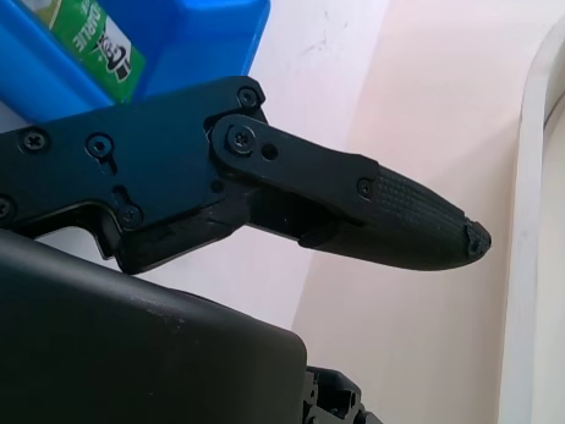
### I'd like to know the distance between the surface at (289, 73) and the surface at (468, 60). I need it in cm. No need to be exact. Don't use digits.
Seventy-six centimetres

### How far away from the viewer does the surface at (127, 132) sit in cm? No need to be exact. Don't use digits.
Nine centimetres

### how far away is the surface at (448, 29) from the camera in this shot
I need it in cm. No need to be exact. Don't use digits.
One hundred twenty centimetres

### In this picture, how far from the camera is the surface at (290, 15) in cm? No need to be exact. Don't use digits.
Fifty-five centimetres

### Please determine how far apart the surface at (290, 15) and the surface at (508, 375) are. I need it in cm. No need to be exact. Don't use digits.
Fifty-eight centimetres

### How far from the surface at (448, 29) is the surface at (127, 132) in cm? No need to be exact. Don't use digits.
One hundred twenty-eight centimetres

